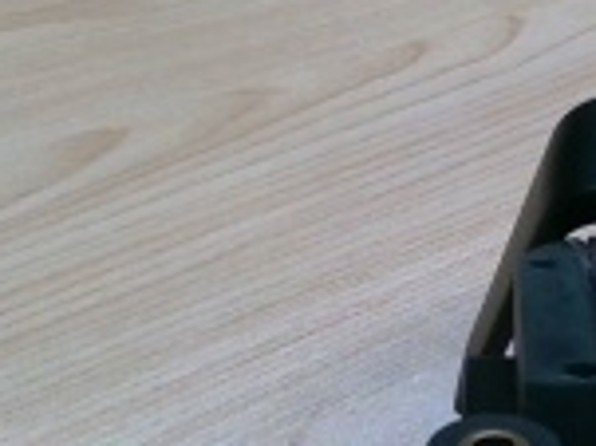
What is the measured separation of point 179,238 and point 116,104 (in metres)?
0.05

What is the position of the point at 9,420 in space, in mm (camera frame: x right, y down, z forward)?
(-48, 34, 161)

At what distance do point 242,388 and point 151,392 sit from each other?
0.052 ft

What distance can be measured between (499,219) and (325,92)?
0.197 feet

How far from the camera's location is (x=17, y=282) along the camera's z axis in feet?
0.60

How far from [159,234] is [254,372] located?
0.137 feet

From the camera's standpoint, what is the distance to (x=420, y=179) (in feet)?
0.66

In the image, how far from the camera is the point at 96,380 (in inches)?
6.54

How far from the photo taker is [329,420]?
0.16 metres

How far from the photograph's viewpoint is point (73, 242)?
0.19 meters

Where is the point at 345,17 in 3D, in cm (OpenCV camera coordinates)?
(1.4, -5.8, 25.0)

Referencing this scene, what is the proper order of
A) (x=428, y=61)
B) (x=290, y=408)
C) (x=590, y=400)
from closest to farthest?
(x=590, y=400) < (x=290, y=408) < (x=428, y=61)

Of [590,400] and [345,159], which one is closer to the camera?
[590,400]

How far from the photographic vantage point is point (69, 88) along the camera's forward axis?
8.97 inches

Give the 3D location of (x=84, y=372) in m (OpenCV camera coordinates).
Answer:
(-0.037, 0.028, 0.168)

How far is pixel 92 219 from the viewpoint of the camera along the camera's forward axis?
19.6cm

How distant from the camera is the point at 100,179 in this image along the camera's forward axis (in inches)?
8.03

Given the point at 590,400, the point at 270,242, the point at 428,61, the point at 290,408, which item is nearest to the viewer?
the point at 590,400

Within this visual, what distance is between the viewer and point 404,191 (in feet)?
0.65

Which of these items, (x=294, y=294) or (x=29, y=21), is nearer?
(x=294, y=294)

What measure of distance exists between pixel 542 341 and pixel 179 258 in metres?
0.12

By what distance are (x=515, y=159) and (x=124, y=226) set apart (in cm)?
9.0

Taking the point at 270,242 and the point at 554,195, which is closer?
the point at 554,195
